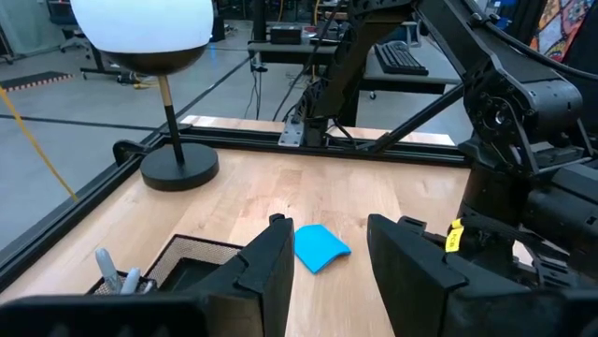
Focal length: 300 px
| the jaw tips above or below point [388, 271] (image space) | Above. |
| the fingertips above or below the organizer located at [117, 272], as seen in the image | Above. |
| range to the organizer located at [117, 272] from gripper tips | 28 centimetres. |
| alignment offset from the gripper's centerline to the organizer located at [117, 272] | 19 centimetres left, then 14 centimetres down. |
